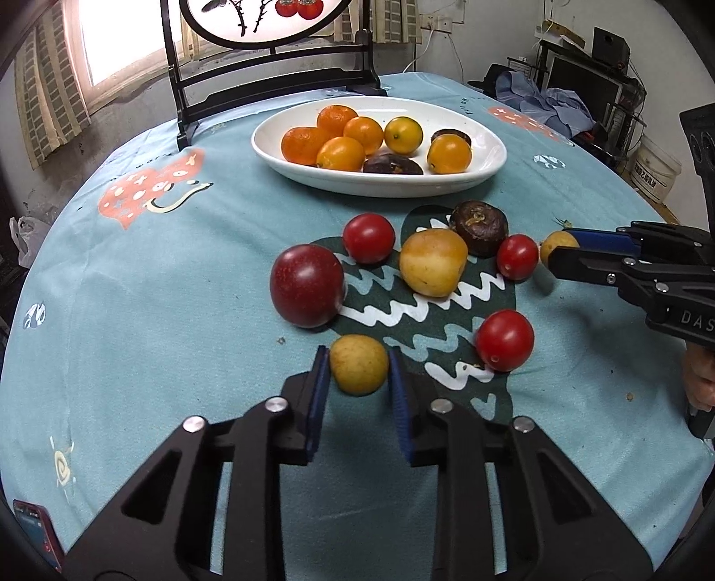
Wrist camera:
Q1. Camera distance of the small yellow fruit seen at <358, 364>?
A) 10.7 cm B) 7.2 cm
A1. A

Q2. Can you tell how far the bigger yellow-orange fruit seen at <432, 262> is from the camera?
A) 6.1 cm B) 13.2 cm C) 28.2 cm
A2. B

Q3. Need the farther of the spot at pixel <349, 66> and the dark red plum seen at <306, 291> from the camera.
A) the dark red plum seen at <306, 291> B) the spot at pixel <349, 66>
A3. B

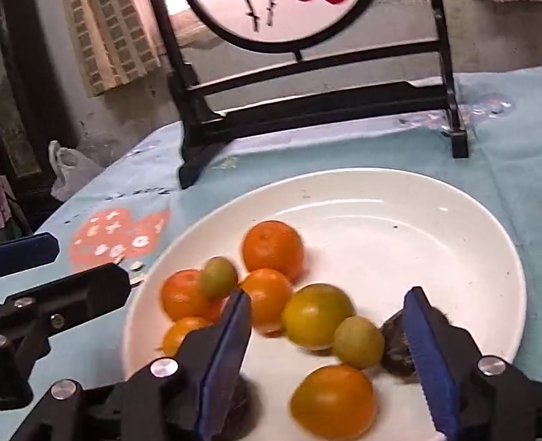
Q4. Camera distance of the spot at pixel <70, 376>?
A) 25.2 cm B) 16.3 cm C) 10.6 cm
A4. A

Q5. Can you tell how far the white plate seen at <454, 226> is from the camera?
A) 23.3 cm B) 90.9 cm C) 46.0 cm D) 11.8 cm
A5. A

Q6. Need the farther of the spot at pixel <131, 101> and the spot at pixel <349, 111> from the camera.
A) the spot at pixel <131, 101> B) the spot at pixel <349, 111>
A6. A

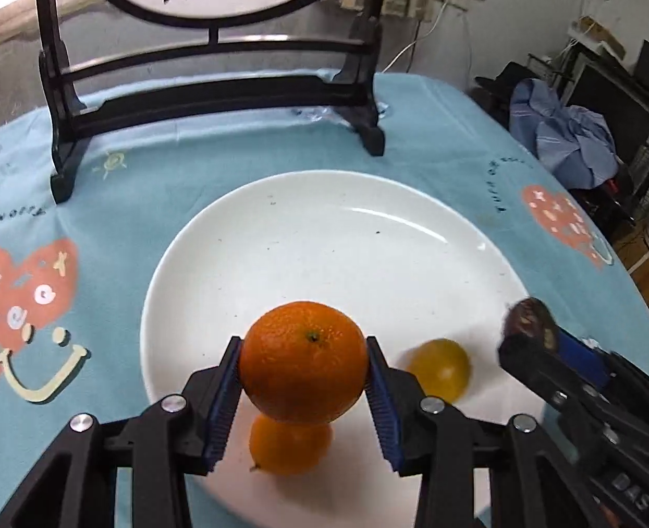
Q7. Camera distance of the white plate seen at <354, 234>?
A) 44.4 cm B) 14.0 cm C) 25.0 cm
A7. C

Q8. Can you tell how far the spot at pixel <453, 191> is from the camera?
A) 15.4 cm B) 30.9 cm C) 7.7 cm
A8. B

Q9. Need the farther of the yellow fruit seen at <440, 368> and the smaller orange seen at <290, 445> from the camera.
A) the yellow fruit B) the smaller orange
A9. A

